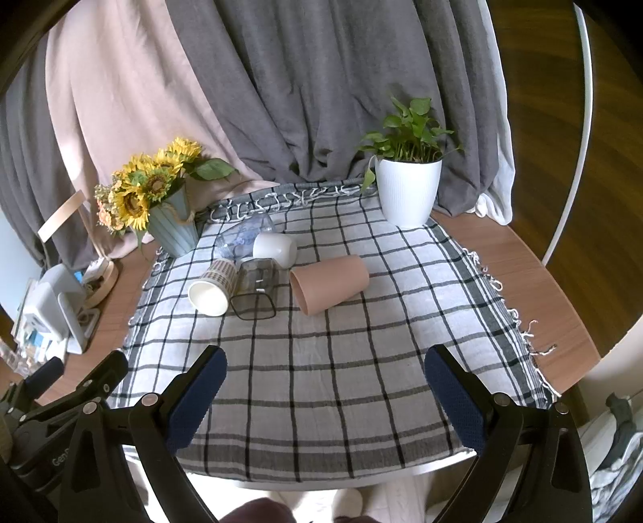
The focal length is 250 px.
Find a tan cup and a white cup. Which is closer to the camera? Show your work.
Tan cup: at (324, 284), depth ≈ 34.3 cm
White cup: at (275, 246), depth ≈ 42.3 cm
Compare the depths: 34.3 < 42.3
Closer: tan cup
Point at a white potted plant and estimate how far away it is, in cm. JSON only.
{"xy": [409, 155], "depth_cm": 44.1}
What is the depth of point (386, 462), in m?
0.21
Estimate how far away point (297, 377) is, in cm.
30.8
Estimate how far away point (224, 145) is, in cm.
55.5
